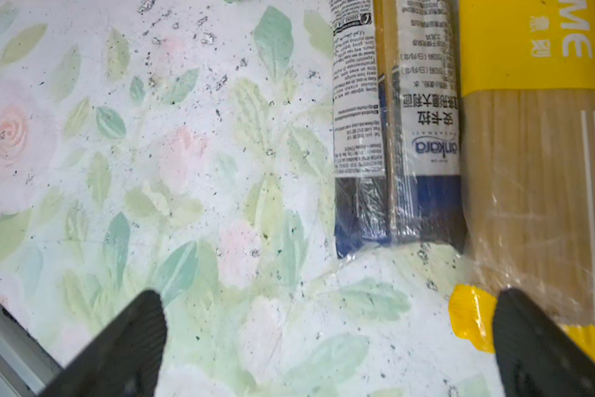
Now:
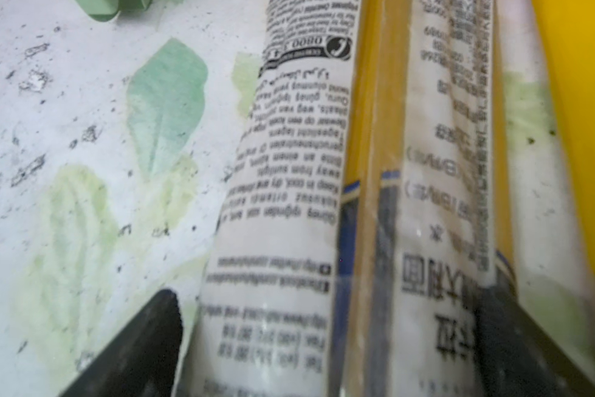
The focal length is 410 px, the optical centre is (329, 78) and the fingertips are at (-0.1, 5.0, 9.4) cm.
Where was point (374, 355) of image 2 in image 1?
[396, 128]
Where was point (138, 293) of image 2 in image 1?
[283, 127]
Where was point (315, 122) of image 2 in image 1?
[362, 54]
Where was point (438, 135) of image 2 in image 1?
[414, 44]
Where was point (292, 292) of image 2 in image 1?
[366, 115]
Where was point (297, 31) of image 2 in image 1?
[346, 13]
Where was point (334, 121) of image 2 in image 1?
[370, 52]
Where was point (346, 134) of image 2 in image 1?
[375, 56]
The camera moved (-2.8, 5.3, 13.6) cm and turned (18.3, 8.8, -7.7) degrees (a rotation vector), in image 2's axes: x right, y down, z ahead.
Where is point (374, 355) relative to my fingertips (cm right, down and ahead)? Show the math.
Match in image 1: (396, 128)
Lens distortion: small, but non-square pixels can throw off triangulation
Depth ≈ 7.0 cm
Right of the camera ≈ 0.8 cm
Down from the camera ≈ 4.4 cm
Offset = (right, down, depth) − fingertips = (0.8, 4.4, 7.0) − (-0.1, 5.0, 9.4) = (0.9, -0.6, -2.4) cm
Between the fingers? maybe
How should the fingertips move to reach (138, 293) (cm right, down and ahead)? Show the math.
Match in image 1: (283, 127)
Lens distortion: small, but non-square pixels can throw off triangulation
Depth ≈ 11.6 cm
Right of the camera ≈ -5.4 cm
Down from the camera ≈ 5.7 cm
Offset = (right, down, depth) − fingertips = (-5.4, 5.7, 11.6) − (-0.1, 5.0, 9.4) = (-5.3, 0.7, 2.2) cm
Between the fingers? no
